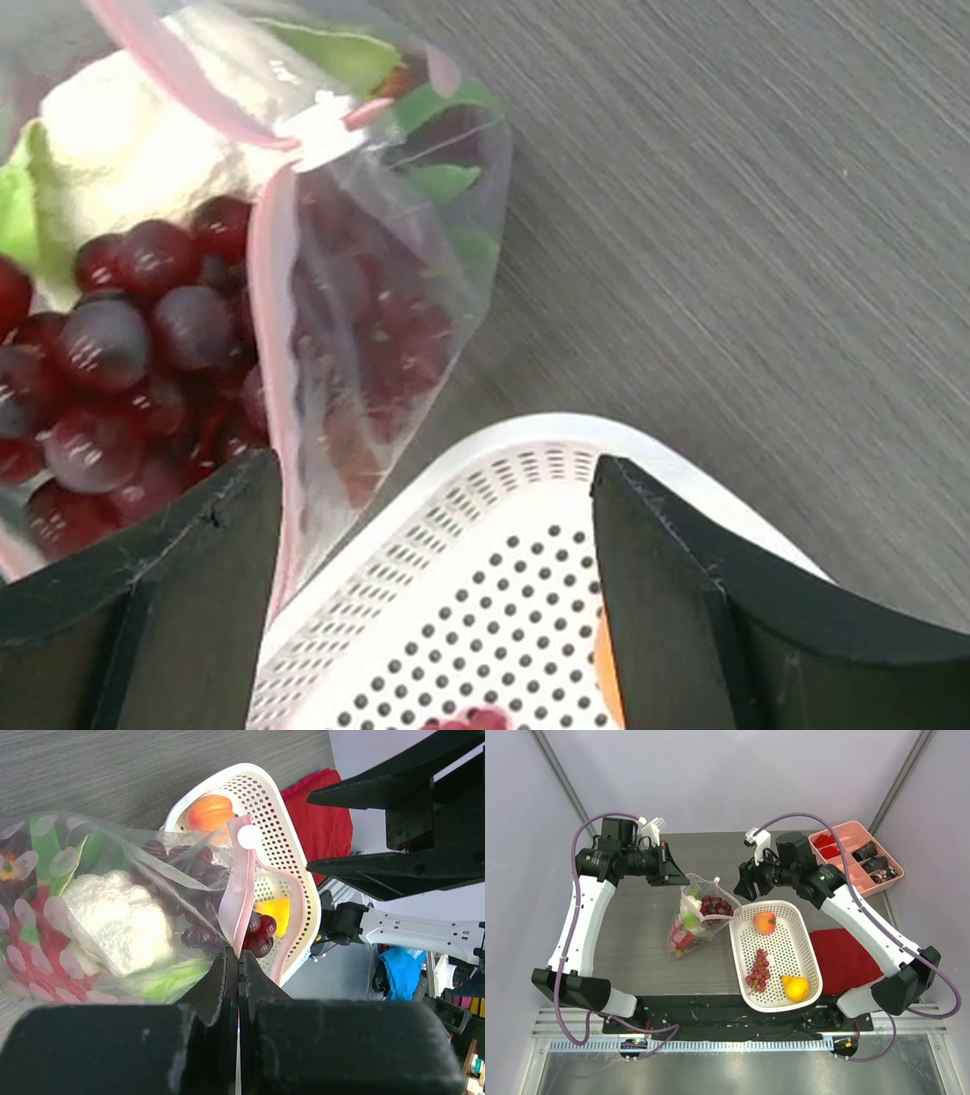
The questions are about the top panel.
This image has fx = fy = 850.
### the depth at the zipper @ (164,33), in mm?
152 mm

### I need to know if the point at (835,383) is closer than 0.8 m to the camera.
yes

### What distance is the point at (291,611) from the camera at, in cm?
33.8 cm

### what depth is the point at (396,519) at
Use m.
0.338 m

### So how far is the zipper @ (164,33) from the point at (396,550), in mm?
247 mm

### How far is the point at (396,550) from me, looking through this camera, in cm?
35.6 cm

